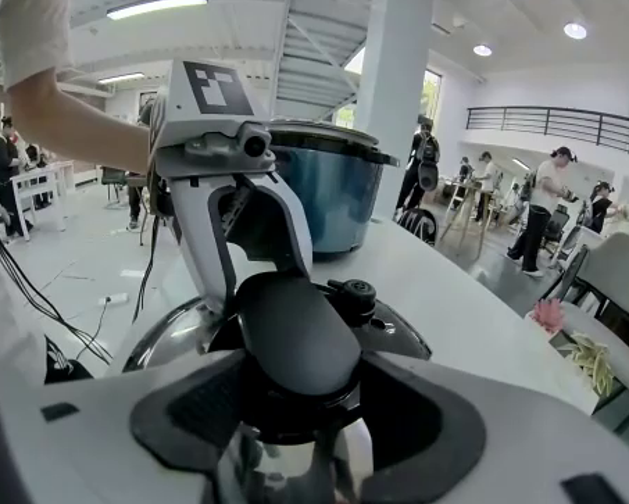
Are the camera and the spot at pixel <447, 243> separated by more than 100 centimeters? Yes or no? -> Yes.
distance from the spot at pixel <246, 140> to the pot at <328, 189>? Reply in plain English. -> The distance of the spot at pixel <246, 140> from the pot at <328, 189> is about 15.4 centimeters.
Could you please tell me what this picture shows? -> A gripper is positioned over a shiny lid on a white table, with a second gripper device and a dark blue pot just beyond it.
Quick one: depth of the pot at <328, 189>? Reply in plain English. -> Measured from the camera, the pot at <328, 189> is 28.4 centimeters away.
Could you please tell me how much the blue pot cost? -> I can't tell its price from the photo.
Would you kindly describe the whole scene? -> This is a bright, white indoor workspace with several people standing around in the background. In the foreground, a white table holds a dark blue pot and a shiny lid, with gripper devices close to them. Chairs, tables and cables are visible around the room, and a railing runs along an upper level.
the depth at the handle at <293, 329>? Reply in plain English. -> The handle at <293, 329> is at a depth of 10.4 centimeters.
